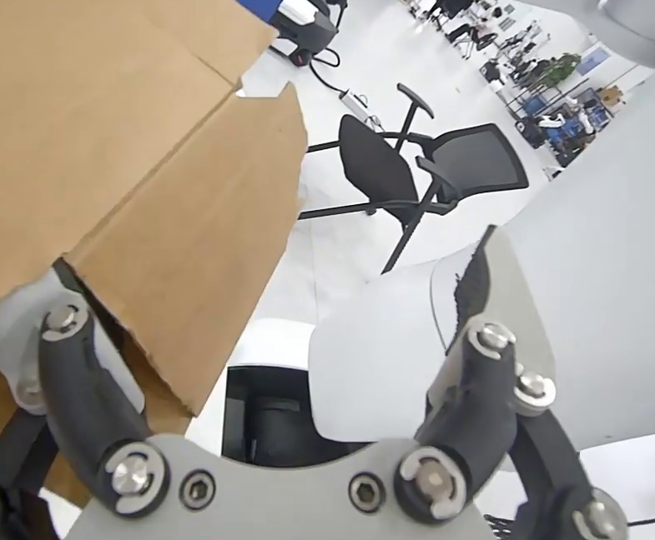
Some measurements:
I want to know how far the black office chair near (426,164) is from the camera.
135.6 centimetres

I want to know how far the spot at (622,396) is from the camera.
31.4 centimetres

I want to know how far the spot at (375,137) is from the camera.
175.0 centimetres

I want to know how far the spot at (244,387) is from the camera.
91.6 centimetres

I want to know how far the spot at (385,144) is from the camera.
178.3 centimetres

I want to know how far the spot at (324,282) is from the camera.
171.5 centimetres

